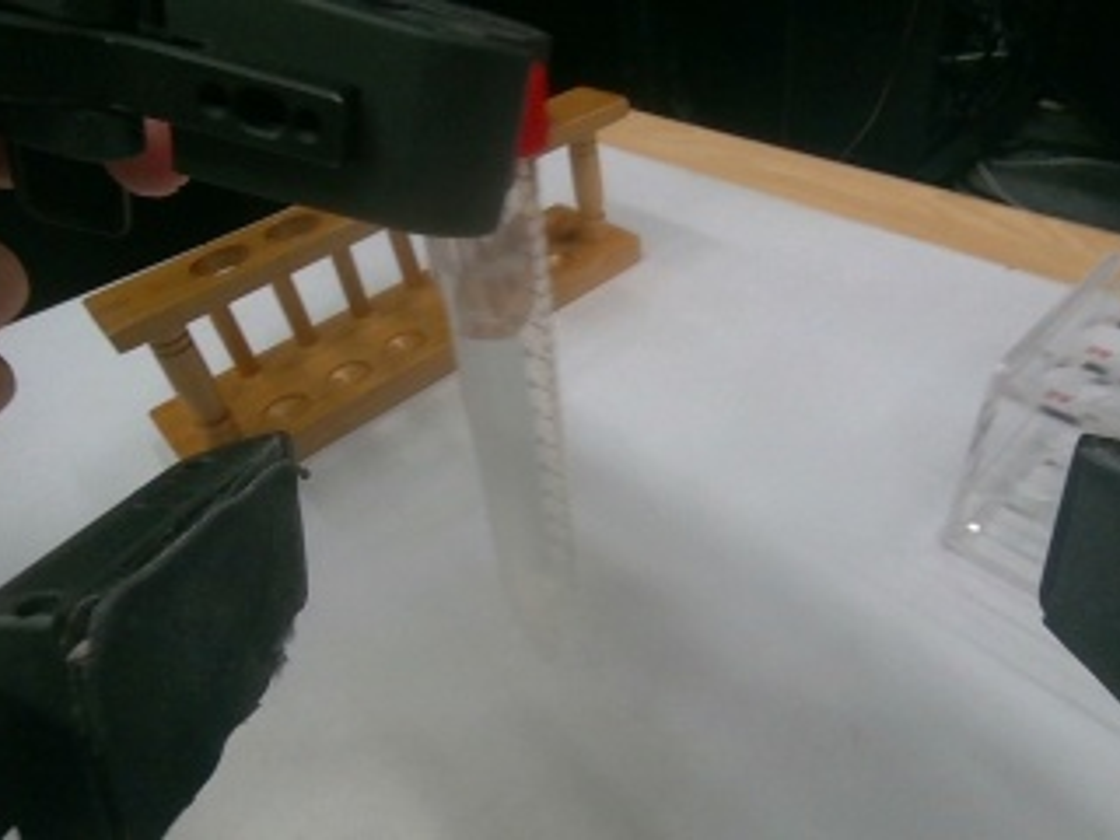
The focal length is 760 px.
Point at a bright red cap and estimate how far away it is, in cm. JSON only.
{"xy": [530, 96], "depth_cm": 9.4}
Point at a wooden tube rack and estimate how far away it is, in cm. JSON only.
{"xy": [309, 386], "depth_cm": 33.0}
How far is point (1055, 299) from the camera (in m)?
0.34
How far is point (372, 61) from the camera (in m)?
0.08
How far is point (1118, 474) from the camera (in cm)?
7.6
